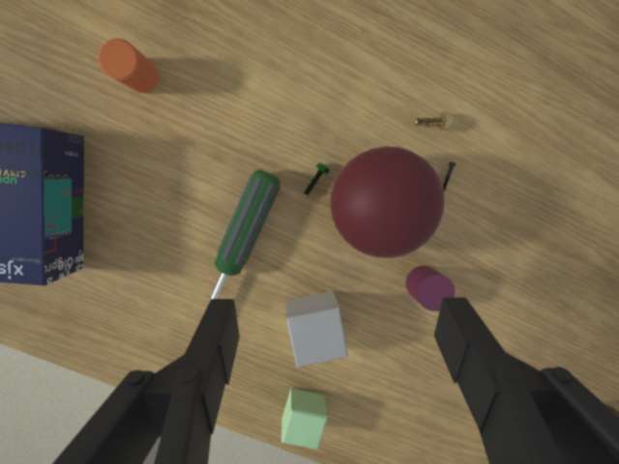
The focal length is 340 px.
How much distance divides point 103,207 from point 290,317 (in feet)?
0.477

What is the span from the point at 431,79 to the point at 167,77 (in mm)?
173

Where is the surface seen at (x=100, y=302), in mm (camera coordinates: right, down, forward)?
(-146, 49, 240)

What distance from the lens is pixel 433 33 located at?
0.226 meters

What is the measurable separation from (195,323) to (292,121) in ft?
0.516

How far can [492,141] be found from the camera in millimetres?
239

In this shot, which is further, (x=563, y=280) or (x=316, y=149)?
(x=563, y=280)

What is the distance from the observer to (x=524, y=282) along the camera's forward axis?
0.846 feet

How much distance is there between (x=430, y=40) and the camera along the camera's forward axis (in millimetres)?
226

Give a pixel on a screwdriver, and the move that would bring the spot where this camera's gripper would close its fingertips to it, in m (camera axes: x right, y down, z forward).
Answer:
[246,225], offset (-0.052, -0.038, 0.080)

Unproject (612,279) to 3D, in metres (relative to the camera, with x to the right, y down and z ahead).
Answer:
(0.232, 0.037, 0.262)

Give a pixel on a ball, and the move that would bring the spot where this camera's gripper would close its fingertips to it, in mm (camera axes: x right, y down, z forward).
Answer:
[387,202], offset (28, -50, 37)

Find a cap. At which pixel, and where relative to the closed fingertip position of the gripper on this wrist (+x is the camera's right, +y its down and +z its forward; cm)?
[428,287], offset (6.8, 0.2, 9.0)

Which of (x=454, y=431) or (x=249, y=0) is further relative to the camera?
(x=454, y=431)

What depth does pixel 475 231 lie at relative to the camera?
0.249 meters

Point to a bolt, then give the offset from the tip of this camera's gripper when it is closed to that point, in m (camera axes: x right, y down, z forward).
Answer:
[316, 177], offset (-0.006, -0.071, 0.091)

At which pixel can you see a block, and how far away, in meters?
[315, 329], 0.217 meters

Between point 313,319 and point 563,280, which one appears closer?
point 313,319

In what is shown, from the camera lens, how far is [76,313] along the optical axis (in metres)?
0.240

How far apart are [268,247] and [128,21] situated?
16.7 cm

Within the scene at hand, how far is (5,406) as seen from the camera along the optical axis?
1119mm

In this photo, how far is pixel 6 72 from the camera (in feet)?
0.700
